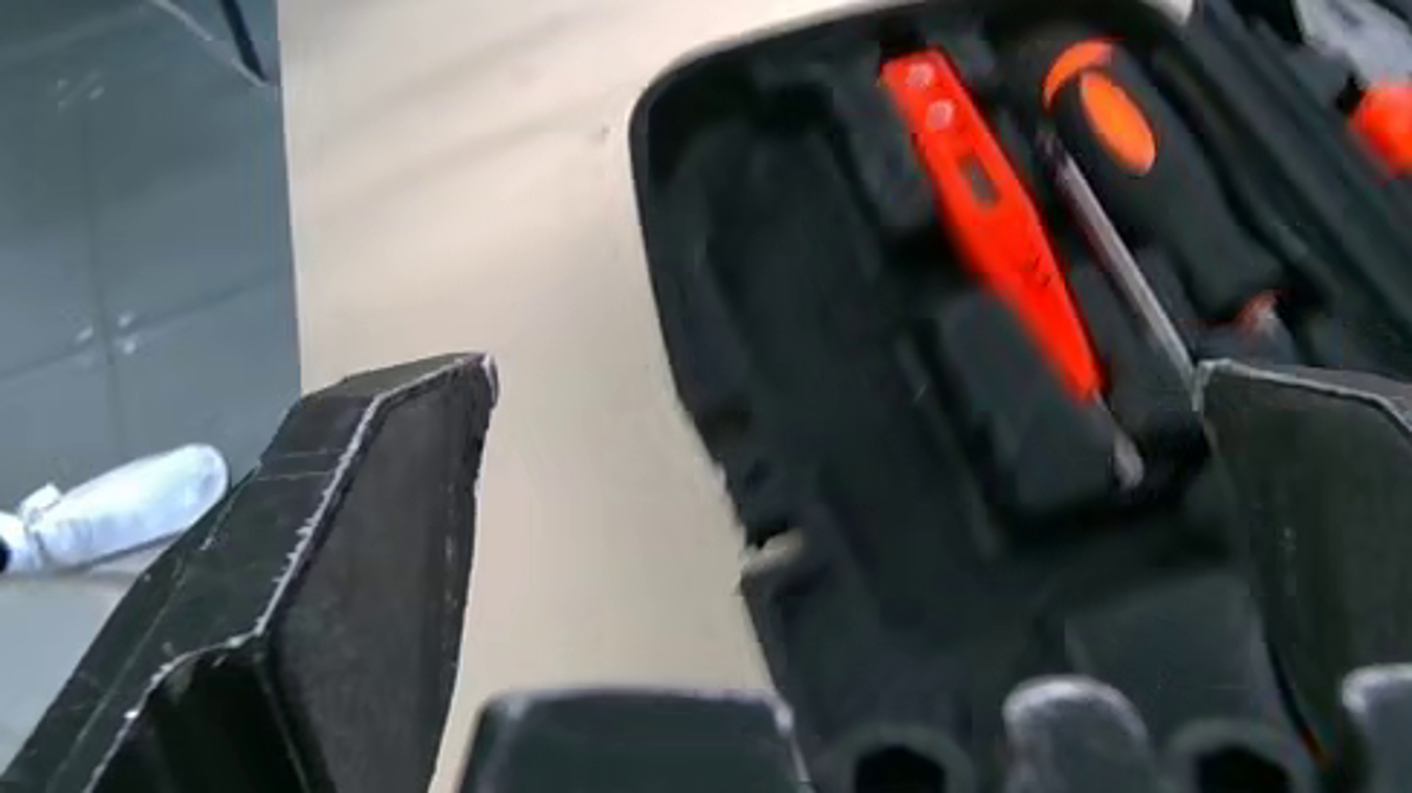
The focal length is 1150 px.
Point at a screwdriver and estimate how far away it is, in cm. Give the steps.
Position in the image: (991, 218)
Opposite edges: (986, 285), (1051, 253)
Apparent size = √((1051 − 986)² + (285 − 253)²) = 72 px
Actual size ≈ 1.6 cm
Depth = focal length × actual size / apparent size = 1150 × 1.6 / 72 = 25.6 cm
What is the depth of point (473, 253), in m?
0.285
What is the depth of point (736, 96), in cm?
28.3
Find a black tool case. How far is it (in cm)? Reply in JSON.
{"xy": [950, 554], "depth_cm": 21.6}
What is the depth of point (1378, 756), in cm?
5.0
